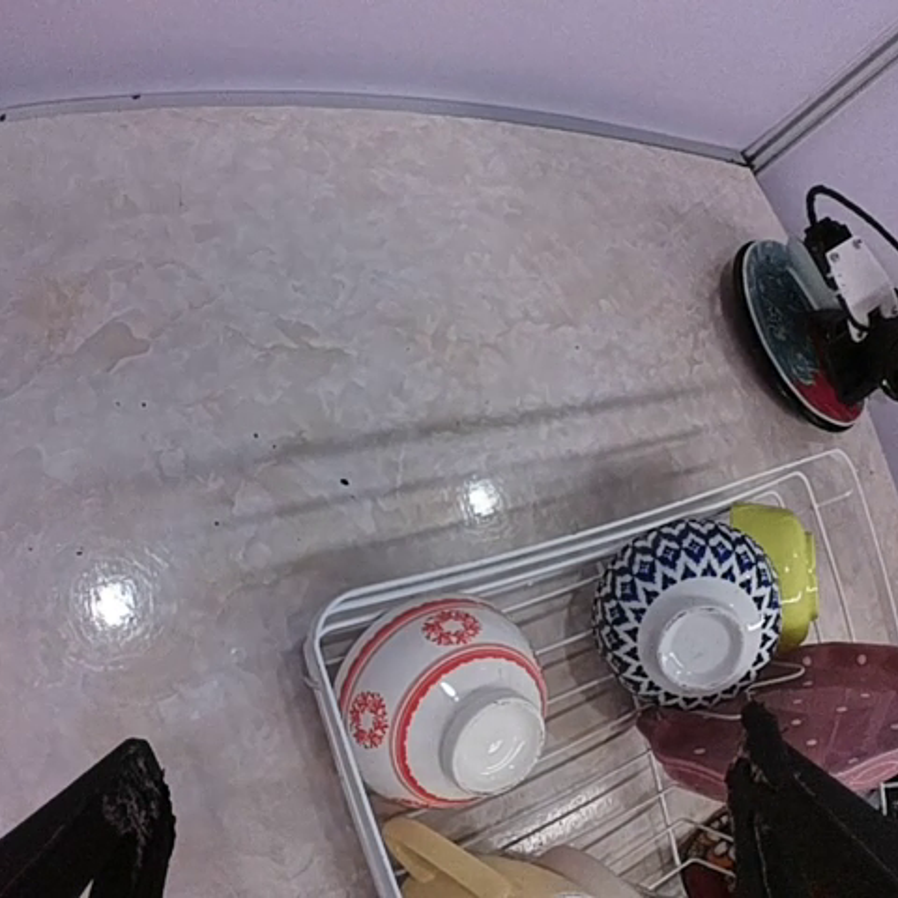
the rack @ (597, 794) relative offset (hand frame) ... Right 0.10 m, down 0.27 m, forward 0.18 m.
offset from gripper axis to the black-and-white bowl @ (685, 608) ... Right 0.13 m, down 0.13 m.
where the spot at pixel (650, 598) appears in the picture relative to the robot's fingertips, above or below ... Above.
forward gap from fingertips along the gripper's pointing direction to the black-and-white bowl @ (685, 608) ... 0.19 m.
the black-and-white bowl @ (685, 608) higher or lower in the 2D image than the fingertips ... Higher.
